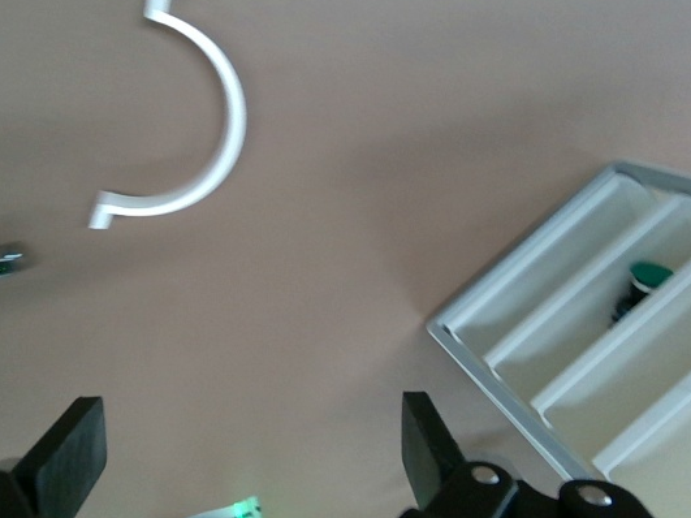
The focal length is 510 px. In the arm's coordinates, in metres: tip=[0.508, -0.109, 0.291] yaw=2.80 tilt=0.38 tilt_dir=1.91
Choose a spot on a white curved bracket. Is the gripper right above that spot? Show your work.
White curved bracket: at (111, 203)
Going straight down, the gripper lands at: (189, 164)
Offset right in the image ~ -0.065 m
Offset up in the image ~ -0.022 m
Image right, in the arm's axes = (cos(yaw), sin(yaw)) = (cos(2.80), sin(2.80)) = (-0.942, 0.335)
Image up, in the arm's axes = (-sin(yaw), cos(yaw)) = (-0.335, -0.942)
Move = offset right * image right + offset up * image up = -0.065 * (-0.942, 0.335) + (-0.022) * (-0.335, -0.942) = (0.069, -0.001) m
New position = tip + move = (0.508, -0.109) + (0.069, -0.001) = (0.577, -0.110) m
Distance to move = sqrt(0.069**2 + (-0.001)**2) = 0.069 m
Lined up (within 0.02 m)? 0.069 >= 0.02, so no
